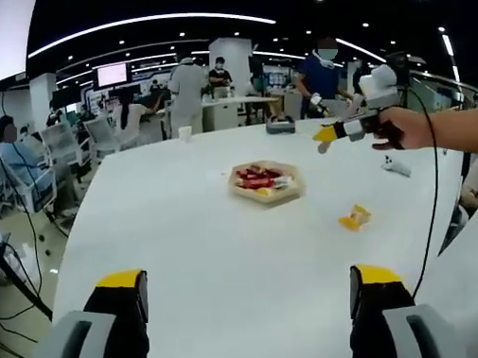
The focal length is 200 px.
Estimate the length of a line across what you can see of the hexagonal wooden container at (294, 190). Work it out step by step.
Physical size ≈ 20.6 cm
Edge pixels: (229, 182), (304, 182)
Size in the image = 304 - 229 = 75 px
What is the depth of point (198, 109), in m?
2.245
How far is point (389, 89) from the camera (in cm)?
25.1
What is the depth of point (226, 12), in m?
3.102
